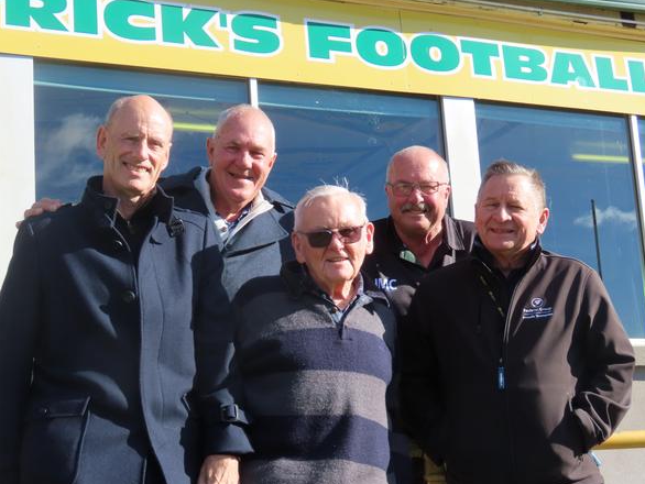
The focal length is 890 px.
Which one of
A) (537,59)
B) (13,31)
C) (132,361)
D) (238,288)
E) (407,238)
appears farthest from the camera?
(537,59)

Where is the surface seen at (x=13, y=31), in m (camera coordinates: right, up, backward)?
(-1.73, 1.18, -4.99)

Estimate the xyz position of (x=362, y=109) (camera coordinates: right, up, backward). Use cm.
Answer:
(27, 89, -598)

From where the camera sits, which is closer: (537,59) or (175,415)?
(175,415)

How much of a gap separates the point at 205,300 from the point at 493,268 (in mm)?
983

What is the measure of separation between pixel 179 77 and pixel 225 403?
11.2 feet

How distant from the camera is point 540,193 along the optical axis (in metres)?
2.99

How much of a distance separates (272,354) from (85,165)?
9.71 ft

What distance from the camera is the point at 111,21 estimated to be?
5.22m

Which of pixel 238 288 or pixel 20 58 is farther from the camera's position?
pixel 20 58

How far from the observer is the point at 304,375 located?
97.9 inches

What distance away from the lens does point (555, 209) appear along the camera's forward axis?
649 centimetres

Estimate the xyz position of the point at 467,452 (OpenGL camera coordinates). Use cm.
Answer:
(45, -65, -273)

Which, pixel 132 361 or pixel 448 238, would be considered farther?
pixel 448 238

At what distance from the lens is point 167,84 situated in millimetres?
5398

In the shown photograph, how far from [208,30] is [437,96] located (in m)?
1.68

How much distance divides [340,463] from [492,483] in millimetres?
553

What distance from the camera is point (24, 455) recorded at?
222cm

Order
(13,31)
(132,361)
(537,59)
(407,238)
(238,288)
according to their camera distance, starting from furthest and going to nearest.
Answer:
(537,59), (13,31), (407,238), (238,288), (132,361)

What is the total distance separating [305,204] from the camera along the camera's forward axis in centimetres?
271

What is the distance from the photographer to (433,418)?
9.28 ft

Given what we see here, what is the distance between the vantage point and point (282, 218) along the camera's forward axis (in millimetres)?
3250

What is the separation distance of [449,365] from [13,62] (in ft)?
11.0
